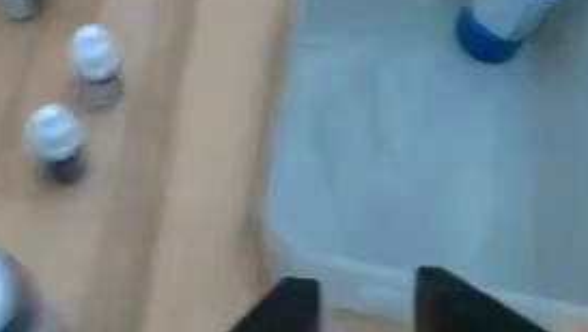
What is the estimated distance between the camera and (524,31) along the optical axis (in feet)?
1.077

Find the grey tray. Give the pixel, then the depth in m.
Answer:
(470, 192), 0.324 m

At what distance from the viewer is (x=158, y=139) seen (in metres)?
0.314

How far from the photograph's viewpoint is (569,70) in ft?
1.041

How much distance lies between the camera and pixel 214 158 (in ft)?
1.030

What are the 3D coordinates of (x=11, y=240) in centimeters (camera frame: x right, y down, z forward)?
(-11.5, 3.1, 28.6)

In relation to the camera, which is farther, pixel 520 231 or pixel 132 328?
pixel 520 231

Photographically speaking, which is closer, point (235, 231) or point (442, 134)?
point (235, 231)

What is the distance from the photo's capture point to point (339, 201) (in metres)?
0.312

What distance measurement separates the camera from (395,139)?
0.329 meters

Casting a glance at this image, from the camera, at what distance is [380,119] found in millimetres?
332

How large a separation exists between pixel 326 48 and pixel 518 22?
0.091m

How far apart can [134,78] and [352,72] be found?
103mm

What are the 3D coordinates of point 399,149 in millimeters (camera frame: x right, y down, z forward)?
(49, -7, 327)

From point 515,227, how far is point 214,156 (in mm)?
142

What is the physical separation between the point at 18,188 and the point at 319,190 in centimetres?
12.9

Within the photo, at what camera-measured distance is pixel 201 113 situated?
0.322 m

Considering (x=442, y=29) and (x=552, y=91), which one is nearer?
(x=552, y=91)
